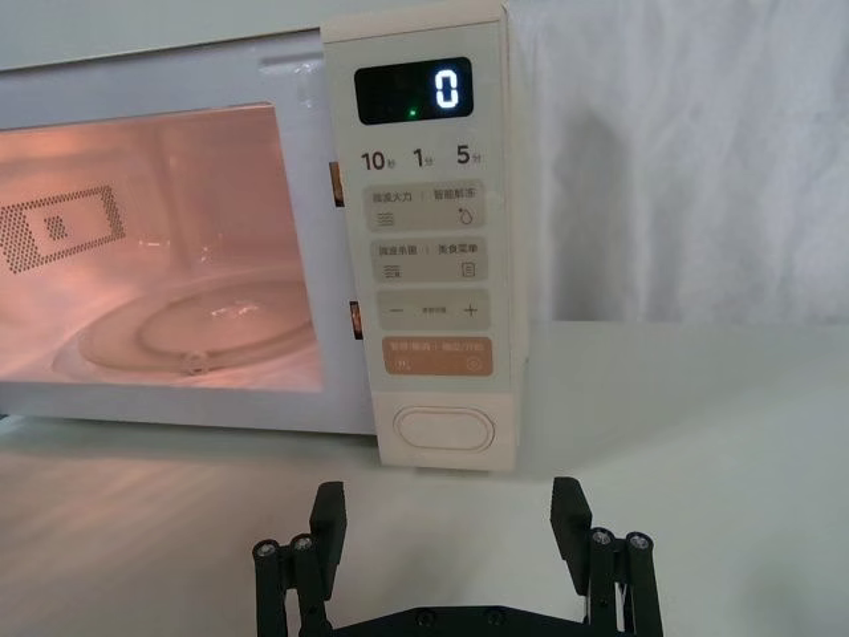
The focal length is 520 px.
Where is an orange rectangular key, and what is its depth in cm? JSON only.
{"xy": [438, 356], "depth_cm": 27.8}
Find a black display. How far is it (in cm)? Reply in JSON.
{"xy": [413, 90], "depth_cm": 22.8}
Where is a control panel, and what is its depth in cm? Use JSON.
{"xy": [425, 254], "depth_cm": 25.6}
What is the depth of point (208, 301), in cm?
49.9
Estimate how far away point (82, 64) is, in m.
0.255
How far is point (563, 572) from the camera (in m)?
0.251
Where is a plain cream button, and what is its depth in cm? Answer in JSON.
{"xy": [447, 430], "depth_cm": 29.5}
